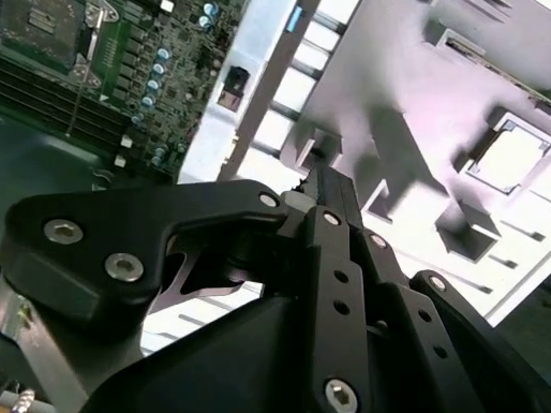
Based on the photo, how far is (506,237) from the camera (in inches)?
16.38

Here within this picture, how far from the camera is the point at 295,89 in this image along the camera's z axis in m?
0.359

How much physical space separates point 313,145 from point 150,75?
0.469 ft

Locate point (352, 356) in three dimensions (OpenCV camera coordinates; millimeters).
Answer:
(13, 26, 73)

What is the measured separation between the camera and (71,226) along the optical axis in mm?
80

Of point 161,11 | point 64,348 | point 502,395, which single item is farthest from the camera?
point 161,11

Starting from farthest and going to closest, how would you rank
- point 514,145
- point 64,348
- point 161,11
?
point 514,145 > point 161,11 > point 64,348

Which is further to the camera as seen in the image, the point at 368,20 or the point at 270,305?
the point at 368,20

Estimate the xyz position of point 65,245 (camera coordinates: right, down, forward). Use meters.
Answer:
(-0.037, 0.007, 0.076)

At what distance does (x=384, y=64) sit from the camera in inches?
13.27

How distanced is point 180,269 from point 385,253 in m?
0.060

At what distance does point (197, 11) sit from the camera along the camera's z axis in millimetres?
316

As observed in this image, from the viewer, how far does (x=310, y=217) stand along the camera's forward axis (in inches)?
4.80

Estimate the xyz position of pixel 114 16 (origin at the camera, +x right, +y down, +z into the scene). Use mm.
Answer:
(-120, -142, 324)

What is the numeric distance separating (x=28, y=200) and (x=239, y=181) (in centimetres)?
5.4

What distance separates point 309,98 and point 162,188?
0.902 feet

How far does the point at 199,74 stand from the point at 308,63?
8.7 cm

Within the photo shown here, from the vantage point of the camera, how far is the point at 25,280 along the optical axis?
74mm

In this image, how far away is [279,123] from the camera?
0.375m

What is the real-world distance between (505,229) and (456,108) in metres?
0.145

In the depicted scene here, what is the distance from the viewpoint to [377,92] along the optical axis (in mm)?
348

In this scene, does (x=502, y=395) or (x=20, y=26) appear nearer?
(x=502, y=395)
